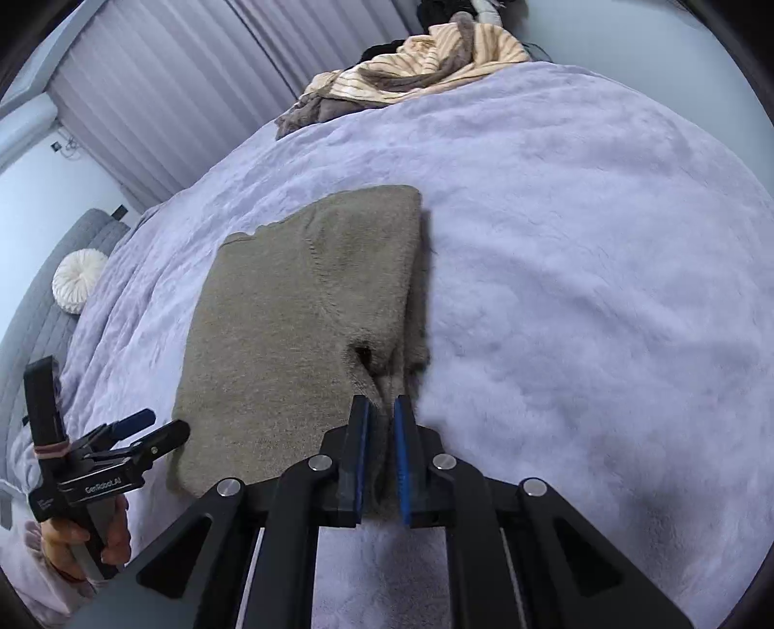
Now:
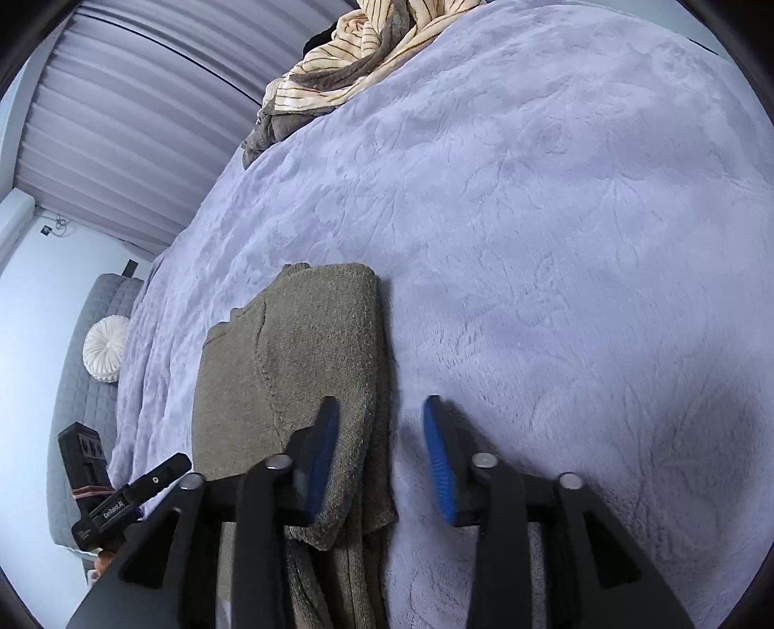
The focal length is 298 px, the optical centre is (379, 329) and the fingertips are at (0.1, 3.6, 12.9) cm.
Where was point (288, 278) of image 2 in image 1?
[342, 194]
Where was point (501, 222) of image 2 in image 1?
[520, 181]
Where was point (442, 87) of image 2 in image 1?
[489, 107]
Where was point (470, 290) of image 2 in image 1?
[496, 209]
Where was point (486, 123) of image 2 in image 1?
[516, 132]
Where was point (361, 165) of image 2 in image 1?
[413, 142]
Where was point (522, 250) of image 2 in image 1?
[533, 193]
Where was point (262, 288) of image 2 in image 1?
[308, 204]
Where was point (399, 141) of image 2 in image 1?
[449, 133]
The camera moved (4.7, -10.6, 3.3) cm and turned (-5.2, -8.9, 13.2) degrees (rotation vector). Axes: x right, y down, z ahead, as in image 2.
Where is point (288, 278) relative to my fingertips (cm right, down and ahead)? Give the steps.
Match in image 1: (342, 194)
Lens distortion: too large to triangulate
Estimated depth ≈ 21.8 cm
Right of the camera ≈ -6.9 cm
Down from the camera ≈ -3.9 cm
From the fingertips = (right, down, depth) - fingertips = (-6.9, -3.9, 21.8) - (0.1, 3.6, 12.9) = (-7.0, -7.5, 8.9) cm
Between the fingers? no
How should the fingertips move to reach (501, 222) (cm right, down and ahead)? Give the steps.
Match in image 1: (520, 181)
Lens distortion: too large to triangulate
Estimated depth ≈ 13.1 cm
Right of the camera ≈ 6.0 cm
Down from the camera ≈ -5.3 cm
From the fingertips = (right, down, depth) - fingertips = (6.0, -5.3, 13.1) - (0.1, 3.6, 12.9) = (5.9, -8.9, 0.2) cm
Between the fingers? no
